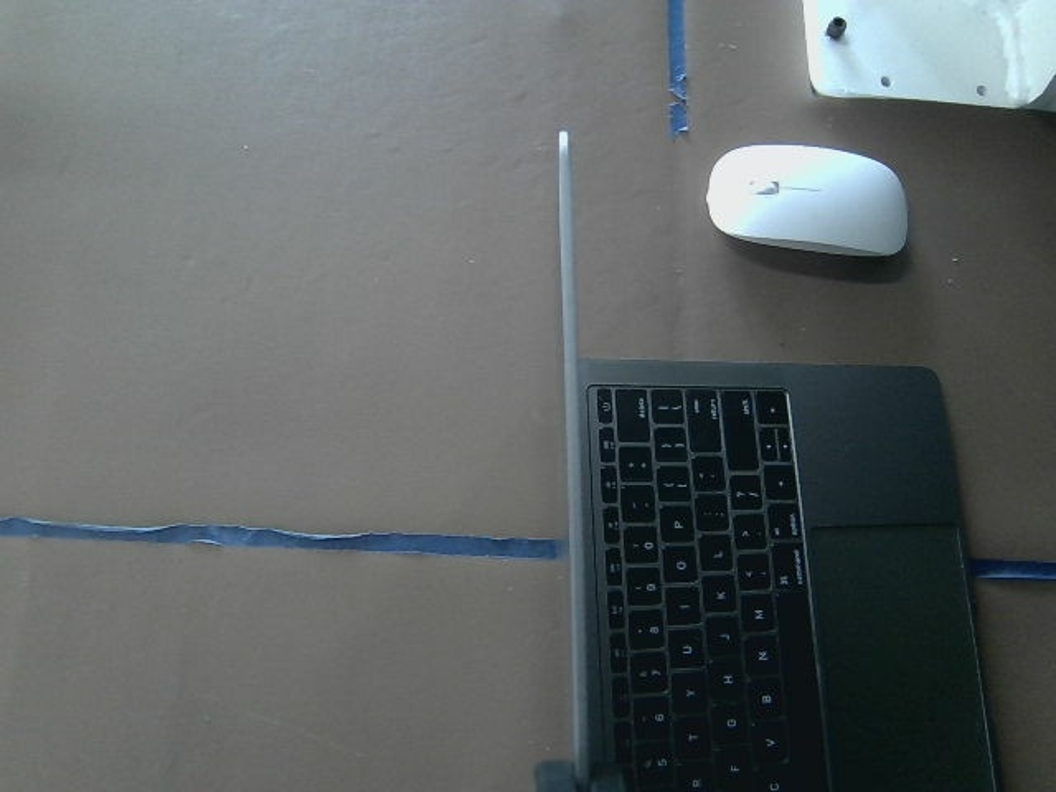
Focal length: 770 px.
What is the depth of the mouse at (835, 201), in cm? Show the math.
Actual size ≈ 10.9 cm
Edge pixels: (709, 185), (905, 210)
Apparent size = √((905 − 709)² + (210 − 185)²) = 198 px
Distance from the camera = focal length × actual size ÷ apparent size = 770 × 10.9 ÷ 198 = 42.4 cm
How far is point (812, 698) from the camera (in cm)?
35.3
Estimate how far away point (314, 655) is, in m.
0.365
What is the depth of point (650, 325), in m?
0.414
